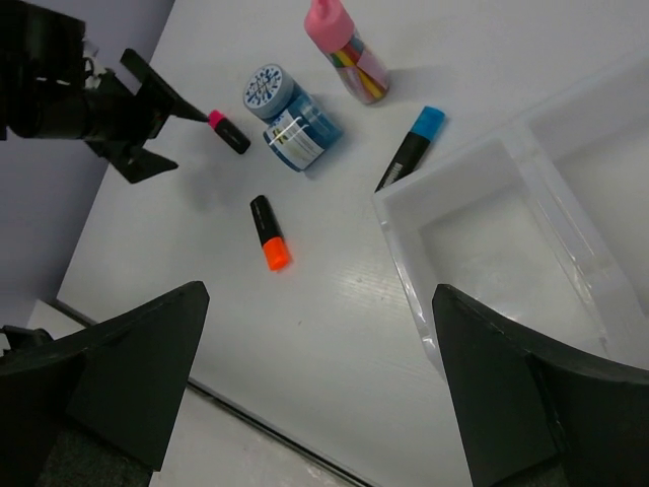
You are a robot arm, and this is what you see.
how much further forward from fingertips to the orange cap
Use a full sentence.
The remaining forward travel before the fingers are even with the orange cap is 20.7cm.

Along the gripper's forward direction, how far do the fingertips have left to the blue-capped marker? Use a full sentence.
Ignoring sideways offset, the blue-capped marker is ahead of the fingertips along the approach axis by 26.8cm.

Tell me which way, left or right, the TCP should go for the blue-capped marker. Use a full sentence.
Relative to the end effector, the blue-capped marker falls on the right.

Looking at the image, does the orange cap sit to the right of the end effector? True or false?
false

